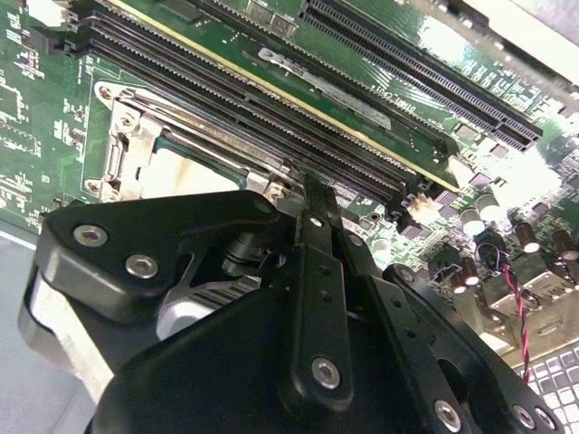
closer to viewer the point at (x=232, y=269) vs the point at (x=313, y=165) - The point at (x=232, y=269)
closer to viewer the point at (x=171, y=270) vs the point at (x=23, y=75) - The point at (x=171, y=270)
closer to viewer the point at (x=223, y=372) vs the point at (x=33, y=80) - The point at (x=223, y=372)
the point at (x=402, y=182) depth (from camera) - 146 millimetres
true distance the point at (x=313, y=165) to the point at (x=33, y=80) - 124 millimetres
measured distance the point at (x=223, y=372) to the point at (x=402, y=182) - 110 millimetres
